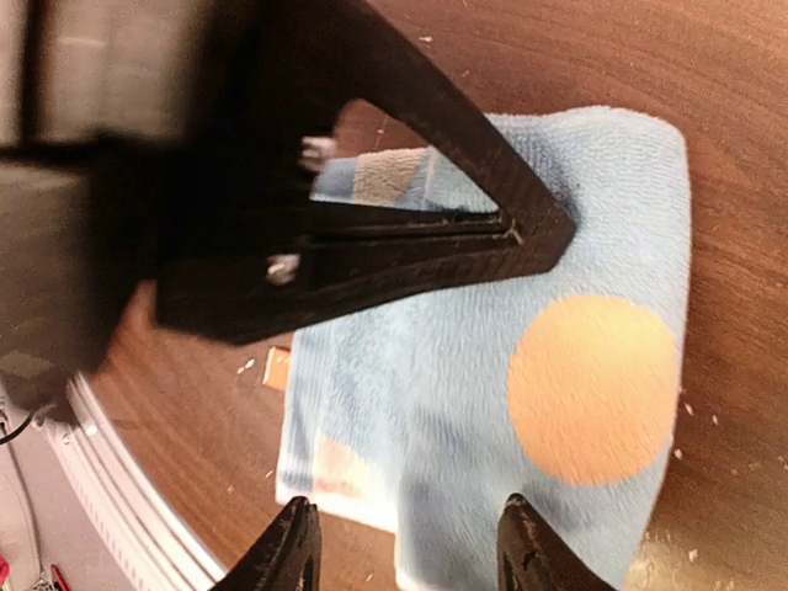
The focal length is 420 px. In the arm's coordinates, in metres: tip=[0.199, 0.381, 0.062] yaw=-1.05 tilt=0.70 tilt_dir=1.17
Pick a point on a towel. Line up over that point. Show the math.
Towel: pixel (436, 405)
Where the gripper would land: (440, 490)
Offset right in the image ~ -0.002 m
Offset up in the image ~ 0.025 m
Image right, in the arm's axes = (cos(yaw), sin(yaw)) = (cos(-1.05), sin(-1.05)) = (0.498, -0.867)
Image up, in the arm's axes = (-sin(yaw), cos(yaw)) = (0.867, 0.498)
Move = offset right * image right + offset up * image up = -0.002 * (0.498, -0.867) + 0.025 * (0.867, 0.498) = (0.021, 0.014) m
New position = tip + move = (0.199, 0.381) + (0.021, 0.014) = (0.220, 0.395) m
Distance to move = sqrt(0.021**2 + 0.014**2) = 0.025 m
Lined up before moving (within 0.02 m)? 0.025 >= 0.02, so no
